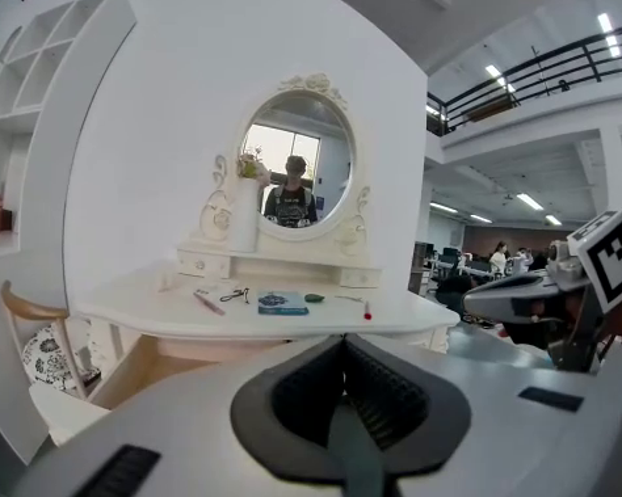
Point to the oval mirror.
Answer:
[302, 172]

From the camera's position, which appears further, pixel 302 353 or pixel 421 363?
pixel 302 353

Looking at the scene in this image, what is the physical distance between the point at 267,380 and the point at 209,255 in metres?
0.613

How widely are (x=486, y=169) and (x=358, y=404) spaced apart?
426.5 centimetres

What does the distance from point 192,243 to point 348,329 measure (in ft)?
1.936

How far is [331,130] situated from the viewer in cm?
77.5

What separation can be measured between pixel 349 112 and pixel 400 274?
0.805 m

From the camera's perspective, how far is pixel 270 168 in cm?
74.4

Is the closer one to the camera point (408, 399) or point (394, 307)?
point (408, 399)

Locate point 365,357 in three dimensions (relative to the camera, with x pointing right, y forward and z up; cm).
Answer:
(2.4, 8.4, -5.2)

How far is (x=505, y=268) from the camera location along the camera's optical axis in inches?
114.92

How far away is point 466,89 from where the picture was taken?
2.235 meters

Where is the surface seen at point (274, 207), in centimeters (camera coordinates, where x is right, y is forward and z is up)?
(-14.2, 76.6, 15.7)

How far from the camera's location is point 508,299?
12.7 cm

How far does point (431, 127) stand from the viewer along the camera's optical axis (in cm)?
265.6

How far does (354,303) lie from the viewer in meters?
0.556

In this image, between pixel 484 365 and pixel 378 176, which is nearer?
pixel 484 365

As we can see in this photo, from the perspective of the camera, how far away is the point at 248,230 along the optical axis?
648 millimetres
